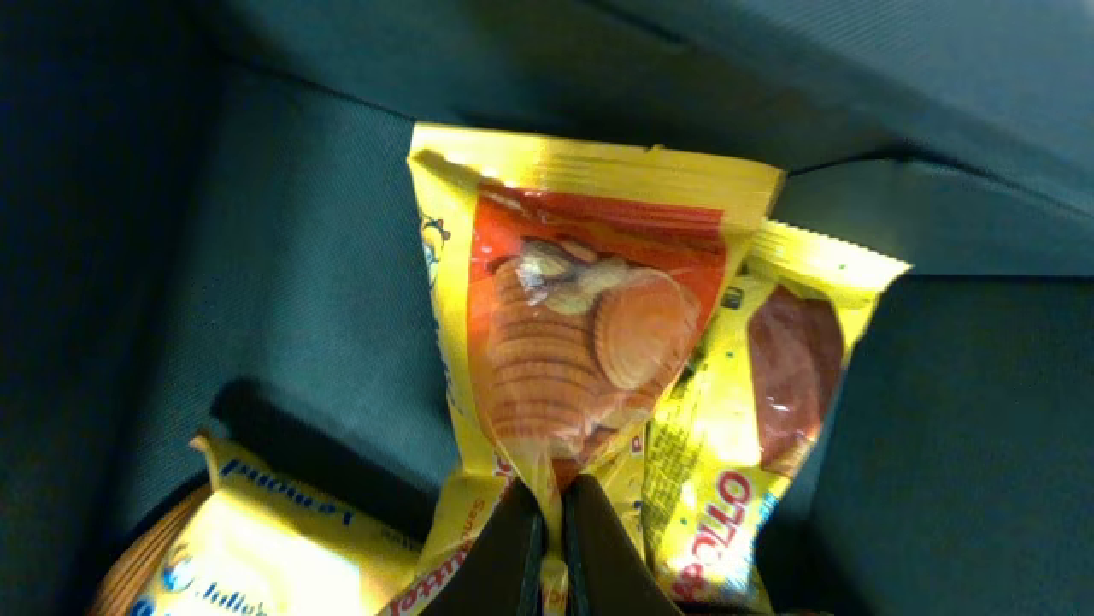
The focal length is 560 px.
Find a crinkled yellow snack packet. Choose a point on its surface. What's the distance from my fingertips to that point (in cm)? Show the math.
Where the fingertips would meet: pixel (545, 504), depth ≈ 9.5 cm
Crinkled yellow snack packet: pixel (587, 233), depth ≈ 8.4 cm
Forward = object depth - fingertip depth = 8.4 - 9.5 = -1.1 cm
Right of the fingertips ≈ 0.6 cm
Down from the fingertips ≈ -4.5 cm
Total distance = √(forward² + right² + down²) = √((-1.1)² + 0.6² + (-4.5)²) = 4.7 cm
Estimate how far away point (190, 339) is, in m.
0.127
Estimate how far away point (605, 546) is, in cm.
6.7
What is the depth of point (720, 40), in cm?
7.3
